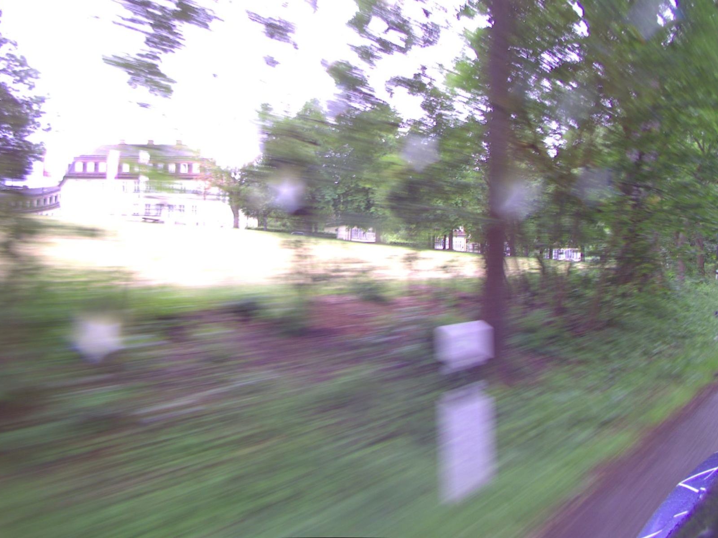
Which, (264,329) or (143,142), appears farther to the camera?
(264,329)

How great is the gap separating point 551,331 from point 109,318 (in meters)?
6.93

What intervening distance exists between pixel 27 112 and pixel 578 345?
829cm

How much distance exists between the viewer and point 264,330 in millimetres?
6291

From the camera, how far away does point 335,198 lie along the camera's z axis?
55.1 m

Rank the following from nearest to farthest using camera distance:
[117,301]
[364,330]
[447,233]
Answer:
1. [117,301]
2. [364,330]
3. [447,233]

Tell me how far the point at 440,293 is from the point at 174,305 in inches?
212

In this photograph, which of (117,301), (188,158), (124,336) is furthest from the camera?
(188,158)

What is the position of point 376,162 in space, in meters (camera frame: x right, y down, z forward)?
(0.17, -1.06, 4.63)

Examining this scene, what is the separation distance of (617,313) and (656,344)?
1018 mm

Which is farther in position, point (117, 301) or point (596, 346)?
point (596, 346)

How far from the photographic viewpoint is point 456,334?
7389 mm

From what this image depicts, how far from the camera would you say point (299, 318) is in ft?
20.4

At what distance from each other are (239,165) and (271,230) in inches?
46.6

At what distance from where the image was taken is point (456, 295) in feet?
31.1

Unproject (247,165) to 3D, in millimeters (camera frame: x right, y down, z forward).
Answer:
(-1949, -1744, 7663)

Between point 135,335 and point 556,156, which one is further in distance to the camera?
point 556,156

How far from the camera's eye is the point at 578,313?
10776 mm

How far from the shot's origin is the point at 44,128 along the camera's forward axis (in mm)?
4882

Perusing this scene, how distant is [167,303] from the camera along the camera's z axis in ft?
19.7

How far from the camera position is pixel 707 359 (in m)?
7.47

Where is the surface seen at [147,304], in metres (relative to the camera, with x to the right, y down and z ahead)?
(-2.93, 0.47, 6.01)

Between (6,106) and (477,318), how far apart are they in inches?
202
